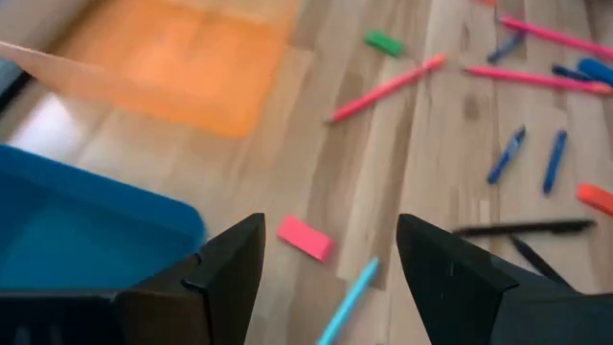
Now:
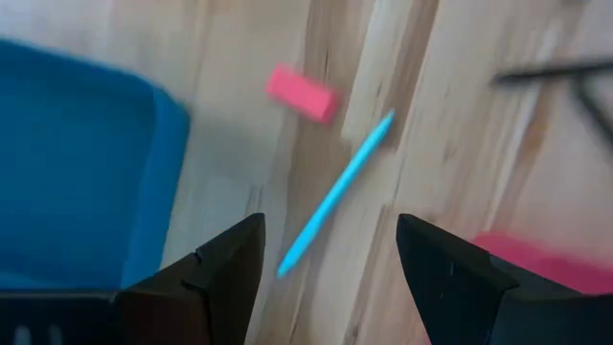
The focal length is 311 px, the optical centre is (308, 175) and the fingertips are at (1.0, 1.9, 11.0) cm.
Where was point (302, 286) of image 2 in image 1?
out of view
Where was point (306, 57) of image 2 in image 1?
[309, 211]
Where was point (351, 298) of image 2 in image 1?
out of view
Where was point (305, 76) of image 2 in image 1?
[308, 225]
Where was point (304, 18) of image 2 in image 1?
[308, 185]
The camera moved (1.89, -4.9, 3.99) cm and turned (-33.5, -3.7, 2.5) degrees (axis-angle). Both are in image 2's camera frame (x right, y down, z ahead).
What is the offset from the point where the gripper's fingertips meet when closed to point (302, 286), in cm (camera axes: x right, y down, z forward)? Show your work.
In image 1: out of view, so can't triangulate
Depth ≈ 24.5 cm
Right of the camera = (x - centre x) · depth / focal length = (302 - 308) · 24.5 / 311 = -0.5 cm
Down from the camera = (y - centre y) · depth / focal length = (286 - 175) · 24.5 / 311 = 8.7 cm
Offset = (right, down, depth) - fingertips = (-0.5, 8.7, 24.5) - (1.0, 1.9, 11.0) = (-1.5, 6.8, 13.5) cm
Would closing now pinch that exact spot? no
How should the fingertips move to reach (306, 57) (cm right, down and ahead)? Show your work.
In image 1: (309, 211)
Lens distortion: small
Corrected for the turn = (309, 211) rotated by (33.5, 3.7, -2.5) degrees = (328, 16)
Parallax in y = 16 - 57 = -41 px
Pixels from centre = 16 - 175 = -159 px
Depth = (focal length · move down - pixels from centre · move ahead) / parallax = (311 · (-4.9) - (-159) · 3.99) / (-41) = (-1523.9 - (-634.41)) / (-41) = -889.49 / (-41) = 21.7 cm
Right of the camera = (x - centre x) · depth / focal length = (306 - 308) · 21.7 / 311 = -0.1 cm
Down from the camera = (y - centre y) · depth / focal length = (57 - 175) · 21.7 / 311 = -8.2 cm
Offset = (right, down, depth) - fingertips = (-0.1, -8.2, 21.7) - (1.0, 1.9, 11.0) = (-1.1, -10.1, 10.7) cm
Would closing now pinch that exact spot? no
